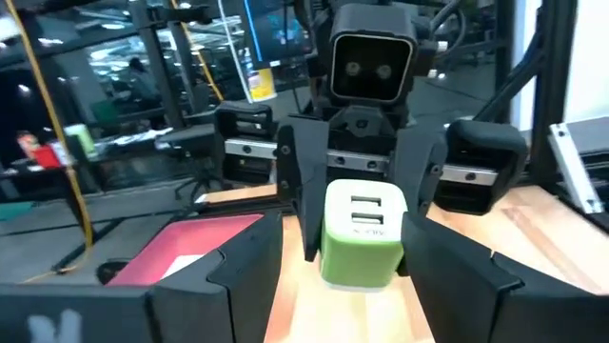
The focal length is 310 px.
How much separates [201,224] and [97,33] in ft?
11.461

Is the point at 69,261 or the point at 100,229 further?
the point at 100,229

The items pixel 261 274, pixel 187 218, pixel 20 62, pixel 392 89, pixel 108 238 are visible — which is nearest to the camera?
pixel 261 274

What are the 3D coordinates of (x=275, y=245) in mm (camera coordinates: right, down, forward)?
(-9, 20, 90)

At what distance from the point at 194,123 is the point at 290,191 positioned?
94.5 centimetres

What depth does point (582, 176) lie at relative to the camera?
1.578 ft

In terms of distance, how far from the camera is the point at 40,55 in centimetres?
311.1

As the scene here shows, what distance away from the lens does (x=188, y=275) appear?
0.206 ft

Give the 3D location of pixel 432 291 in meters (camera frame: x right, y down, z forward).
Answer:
(0.035, 0.032, 0.085)

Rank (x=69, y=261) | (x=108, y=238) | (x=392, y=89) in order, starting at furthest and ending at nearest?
(x=108, y=238) → (x=69, y=261) → (x=392, y=89)

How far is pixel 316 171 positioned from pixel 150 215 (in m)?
3.094

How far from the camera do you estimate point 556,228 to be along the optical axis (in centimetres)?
44.7

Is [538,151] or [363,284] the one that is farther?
[538,151]

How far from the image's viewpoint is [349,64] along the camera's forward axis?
187 mm

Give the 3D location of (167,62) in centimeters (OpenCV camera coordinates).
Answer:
(-44.5, -36.0, 97.9)

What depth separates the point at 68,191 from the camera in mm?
2305

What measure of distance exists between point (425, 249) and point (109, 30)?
151.65 inches

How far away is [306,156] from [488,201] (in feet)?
0.407

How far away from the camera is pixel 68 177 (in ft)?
6.802

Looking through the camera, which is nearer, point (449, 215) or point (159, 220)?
point (449, 215)

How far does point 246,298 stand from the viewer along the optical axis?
0.067 meters

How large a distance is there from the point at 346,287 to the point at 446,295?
6.3cm

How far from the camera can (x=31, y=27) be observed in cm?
300.2
